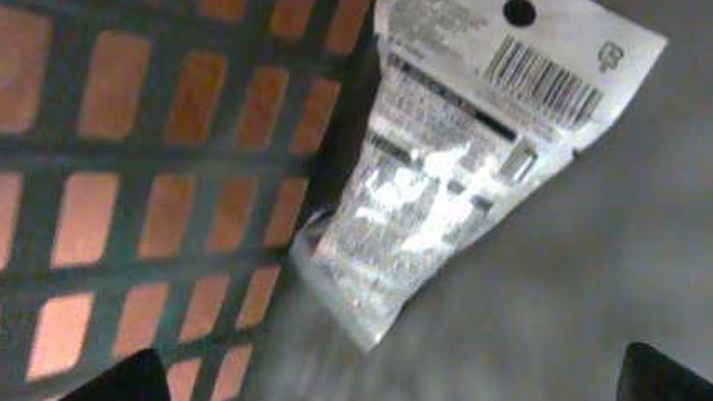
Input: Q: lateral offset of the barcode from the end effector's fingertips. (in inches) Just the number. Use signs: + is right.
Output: 1.4
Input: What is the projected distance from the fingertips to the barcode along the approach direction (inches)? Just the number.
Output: 2.9
